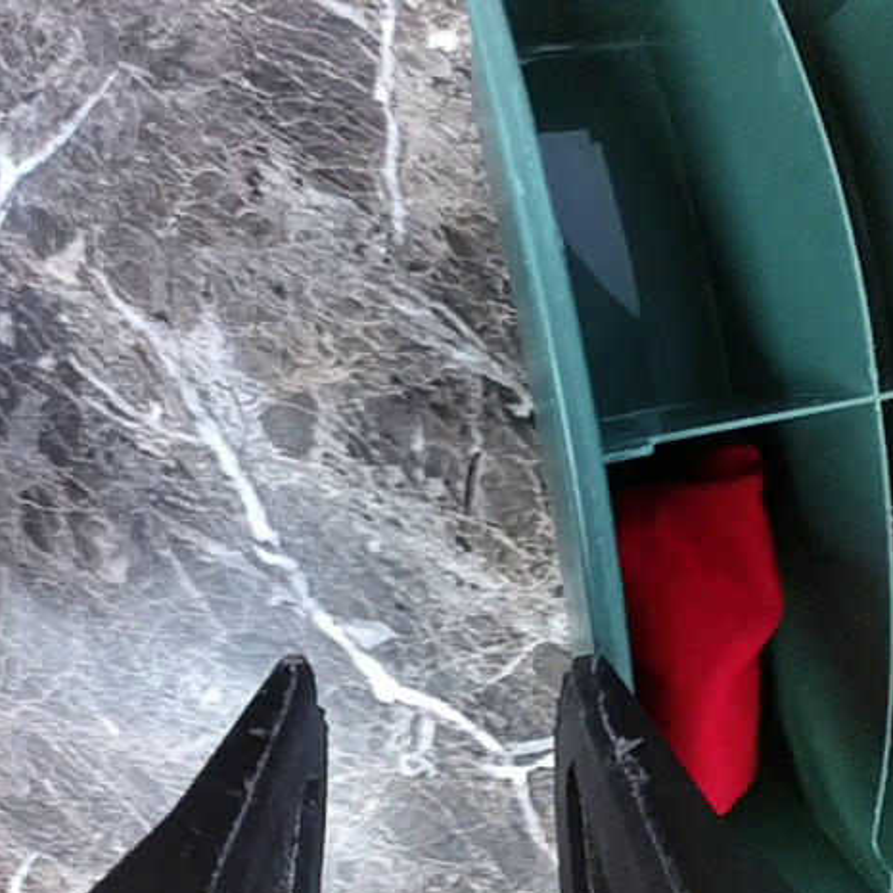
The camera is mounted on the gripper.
forward gap from fingertips along the tool axis to the thin green divider at [867, 43]:
139 mm
the dark green plastic divided tray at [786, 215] depth from viewpoint:
123 mm
required lateral move for the thin green divider at [867, 43]:
right
required lateral move for the dark green plastic divided tray:
right
